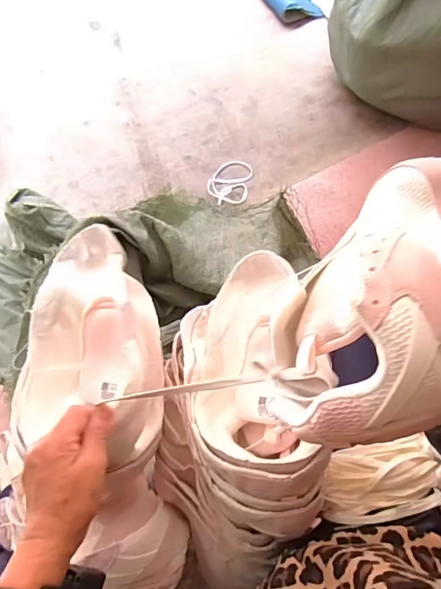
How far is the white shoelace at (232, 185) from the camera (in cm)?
116.8
